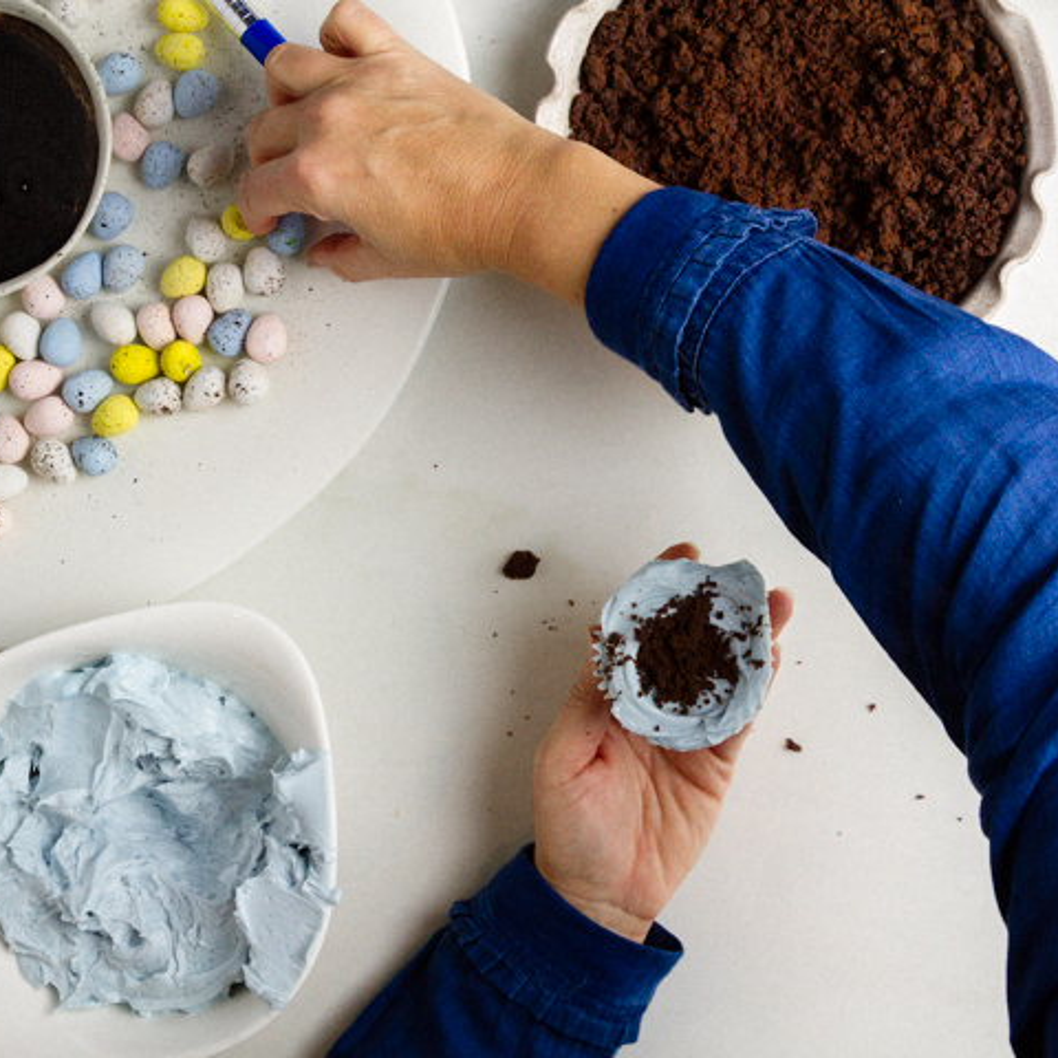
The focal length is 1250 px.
* **the blue shirt cuff @ (560, 957) distance to camera:** 0.520 metres.
